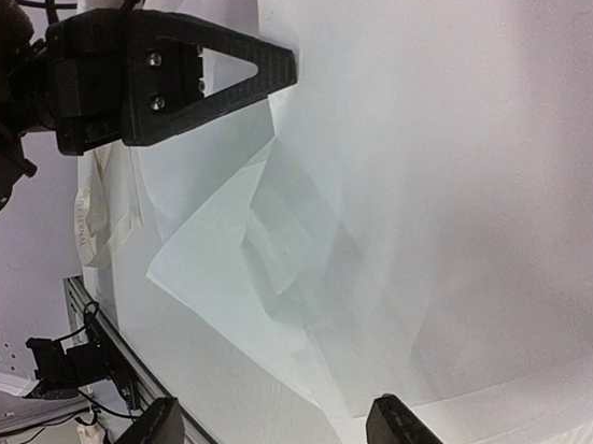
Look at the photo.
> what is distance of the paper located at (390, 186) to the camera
The depth is 17.4 cm.
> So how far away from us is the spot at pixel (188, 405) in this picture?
36.5 cm or so.
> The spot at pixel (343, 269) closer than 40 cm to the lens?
Yes
